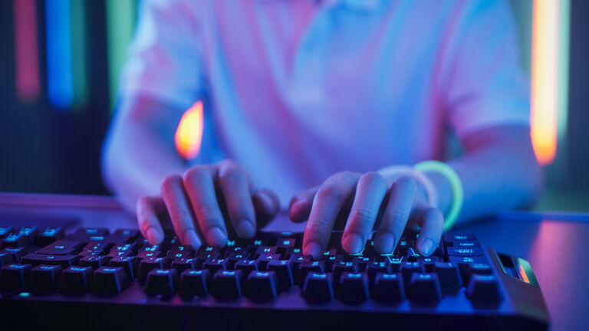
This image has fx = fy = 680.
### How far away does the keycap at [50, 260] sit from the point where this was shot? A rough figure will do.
about 42 cm

